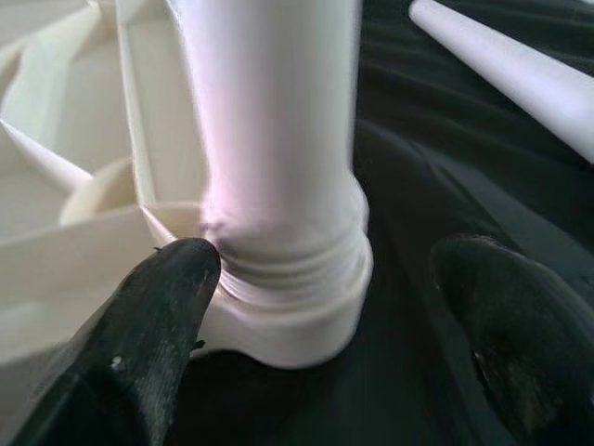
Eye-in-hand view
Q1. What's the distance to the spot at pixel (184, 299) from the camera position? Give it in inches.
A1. About 3.0 in

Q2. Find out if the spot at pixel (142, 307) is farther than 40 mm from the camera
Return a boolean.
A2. True

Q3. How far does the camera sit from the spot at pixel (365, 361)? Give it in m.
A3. About 0.143 m

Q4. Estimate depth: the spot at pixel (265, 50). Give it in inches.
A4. About 2.7 in

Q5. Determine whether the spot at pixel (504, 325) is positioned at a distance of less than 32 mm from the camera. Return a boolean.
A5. False

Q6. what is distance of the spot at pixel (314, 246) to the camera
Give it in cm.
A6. About 10.2 cm

